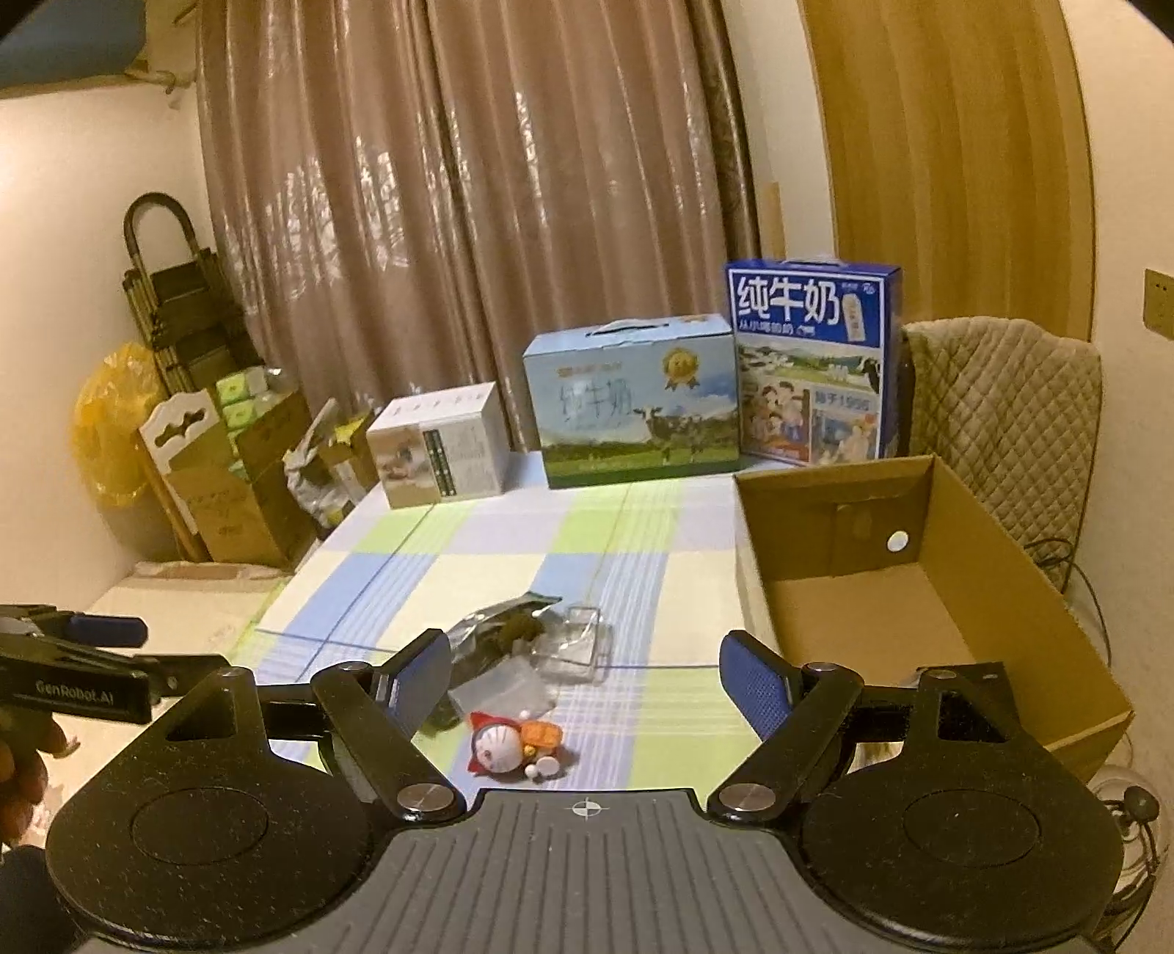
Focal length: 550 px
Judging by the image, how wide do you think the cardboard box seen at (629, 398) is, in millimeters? 267
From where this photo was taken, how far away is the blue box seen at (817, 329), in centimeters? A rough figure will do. 62
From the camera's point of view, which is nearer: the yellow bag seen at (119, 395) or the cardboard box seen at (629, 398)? cardboard box
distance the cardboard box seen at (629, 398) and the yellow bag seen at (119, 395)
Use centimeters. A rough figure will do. 148
